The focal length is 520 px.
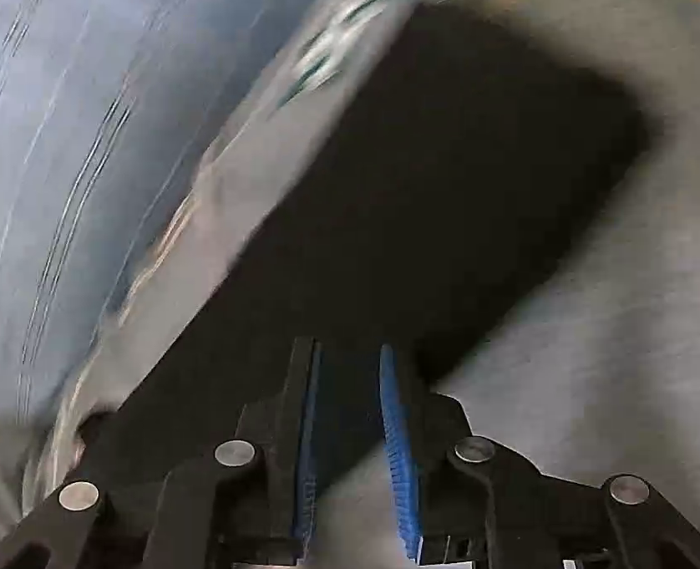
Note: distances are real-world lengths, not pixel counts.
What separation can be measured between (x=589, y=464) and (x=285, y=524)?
0.235ft

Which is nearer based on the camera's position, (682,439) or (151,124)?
(682,439)

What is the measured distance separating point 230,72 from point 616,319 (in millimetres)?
444

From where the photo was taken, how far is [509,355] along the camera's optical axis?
0.129m

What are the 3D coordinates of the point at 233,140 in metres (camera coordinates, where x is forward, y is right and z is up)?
(0.355, -0.085, 0.103)

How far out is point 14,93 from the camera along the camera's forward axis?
17.75 inches

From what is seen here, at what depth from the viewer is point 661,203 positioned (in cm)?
10.5

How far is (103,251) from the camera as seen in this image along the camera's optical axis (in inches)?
21.67

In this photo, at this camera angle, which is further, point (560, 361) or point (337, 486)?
point (337, 486)

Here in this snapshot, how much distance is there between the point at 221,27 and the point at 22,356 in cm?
53.4

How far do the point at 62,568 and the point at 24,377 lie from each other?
29.31 inches

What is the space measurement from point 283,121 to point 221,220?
0.072 m

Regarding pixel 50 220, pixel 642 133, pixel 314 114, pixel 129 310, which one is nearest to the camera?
pixel 642 133

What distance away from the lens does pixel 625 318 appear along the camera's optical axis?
10.7 cm

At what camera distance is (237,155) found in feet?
1.081

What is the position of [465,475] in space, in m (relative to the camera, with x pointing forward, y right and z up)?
(0.076, 0.018, -0.031)

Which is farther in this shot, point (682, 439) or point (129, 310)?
point (129, 310)

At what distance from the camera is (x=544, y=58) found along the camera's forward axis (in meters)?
0.140

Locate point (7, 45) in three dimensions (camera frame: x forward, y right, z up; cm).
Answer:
(42.4, -37.8, 24.8)

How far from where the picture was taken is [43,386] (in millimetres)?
652

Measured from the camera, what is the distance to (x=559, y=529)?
2.63 inches

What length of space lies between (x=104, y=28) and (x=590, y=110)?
476mm

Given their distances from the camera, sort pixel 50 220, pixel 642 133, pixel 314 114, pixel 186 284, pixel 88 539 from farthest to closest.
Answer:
pixel 50 220 > pixel 186 284 > pixel 314 114 > pixel 642 133 > pixel 88 539
